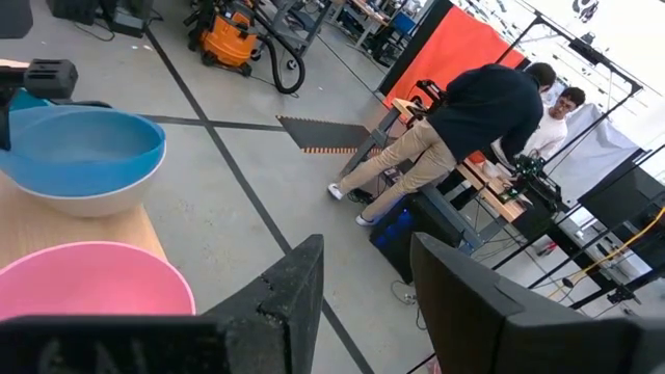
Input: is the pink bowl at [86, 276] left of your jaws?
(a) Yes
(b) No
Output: (a)
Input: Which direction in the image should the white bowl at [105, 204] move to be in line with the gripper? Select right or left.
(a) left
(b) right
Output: (b)
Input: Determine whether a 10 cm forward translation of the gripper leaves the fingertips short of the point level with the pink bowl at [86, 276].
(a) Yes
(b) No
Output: (a)
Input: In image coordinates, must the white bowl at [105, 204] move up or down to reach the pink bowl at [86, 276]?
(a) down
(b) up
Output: (a)
